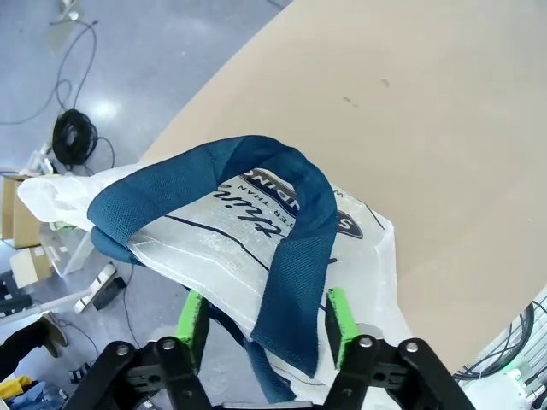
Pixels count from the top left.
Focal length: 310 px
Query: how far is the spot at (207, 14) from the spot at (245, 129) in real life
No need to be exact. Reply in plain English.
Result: A straight line from the spot at (245, 129) to the spot at (207, 14) would be 48 in long.
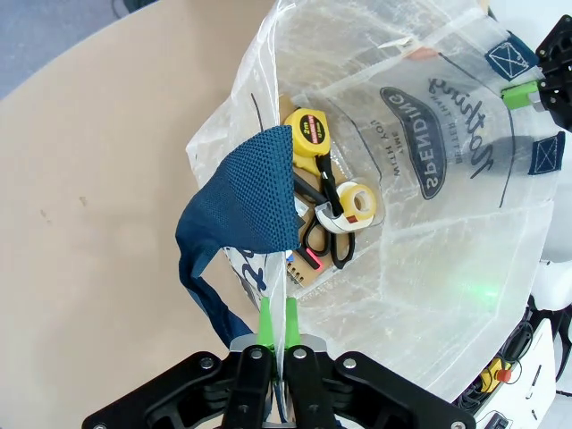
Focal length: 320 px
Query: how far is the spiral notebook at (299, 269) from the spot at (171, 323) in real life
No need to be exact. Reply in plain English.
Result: A straight line from the spot at (171, 323) to the spiral notebook at (299, 269) would be 8 in long.
